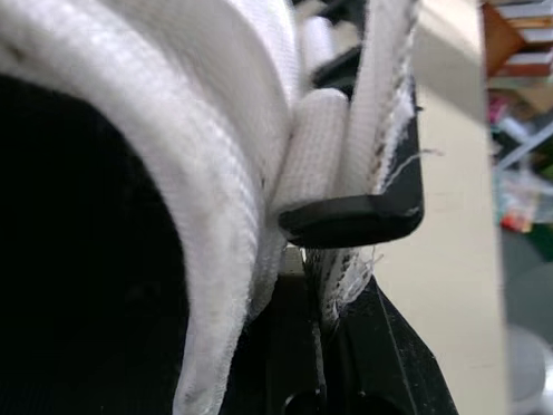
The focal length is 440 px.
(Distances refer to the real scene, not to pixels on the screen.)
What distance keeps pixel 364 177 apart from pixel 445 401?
32 millimetres

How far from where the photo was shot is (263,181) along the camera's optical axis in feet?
0.186

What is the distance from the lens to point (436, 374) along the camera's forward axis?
0.201ft

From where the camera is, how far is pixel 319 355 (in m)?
0.060

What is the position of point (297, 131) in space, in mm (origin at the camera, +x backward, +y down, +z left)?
(-63, -11, -3)

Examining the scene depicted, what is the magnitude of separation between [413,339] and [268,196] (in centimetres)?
3.1

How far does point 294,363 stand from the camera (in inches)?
2.28

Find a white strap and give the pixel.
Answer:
[361,94]

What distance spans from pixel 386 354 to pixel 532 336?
0.301 meters

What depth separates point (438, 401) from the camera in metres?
0.058

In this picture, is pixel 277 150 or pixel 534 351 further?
pixel 534 351

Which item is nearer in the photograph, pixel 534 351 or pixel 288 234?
pixel 288 234

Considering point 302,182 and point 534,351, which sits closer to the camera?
point 302,182

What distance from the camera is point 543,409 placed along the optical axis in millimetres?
278

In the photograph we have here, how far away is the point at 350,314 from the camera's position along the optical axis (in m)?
0.065

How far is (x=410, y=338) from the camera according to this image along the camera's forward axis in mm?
64

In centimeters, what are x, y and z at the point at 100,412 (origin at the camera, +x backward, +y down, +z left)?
(-7.3, 3.5, 3.0)
